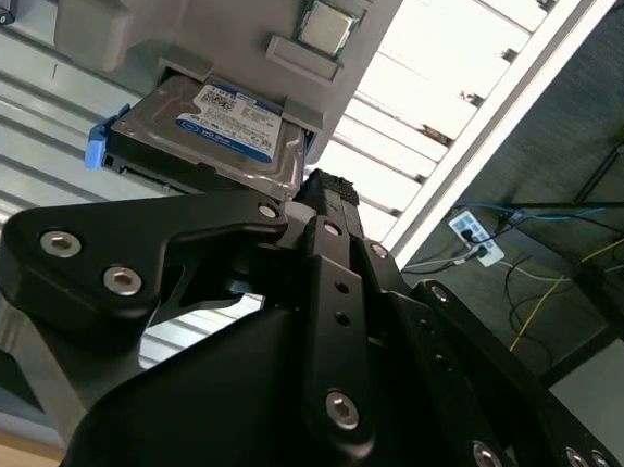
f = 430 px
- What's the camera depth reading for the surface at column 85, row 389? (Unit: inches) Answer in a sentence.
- It's about 2.6 in away.
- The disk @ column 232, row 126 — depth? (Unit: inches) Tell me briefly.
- Roughly 10.5 in from the viewpoint.
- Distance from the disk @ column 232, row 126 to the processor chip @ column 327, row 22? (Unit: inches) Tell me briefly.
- Somewhere around 4.3 in.
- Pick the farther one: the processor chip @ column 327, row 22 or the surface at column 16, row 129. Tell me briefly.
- Probably the surface at column 16, row 129.
